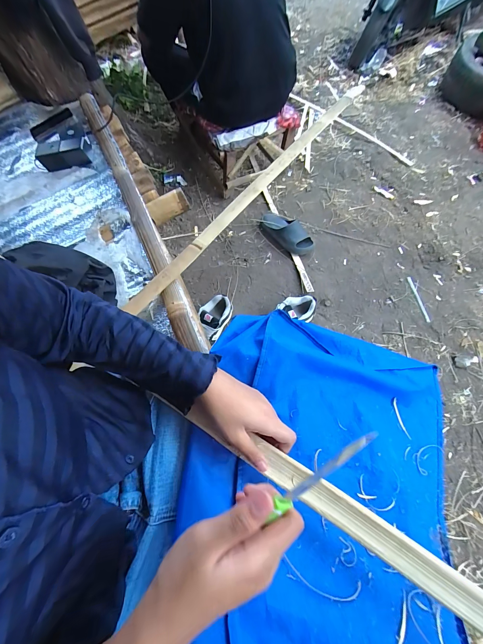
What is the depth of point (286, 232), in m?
1.222
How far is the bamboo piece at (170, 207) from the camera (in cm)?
73.7
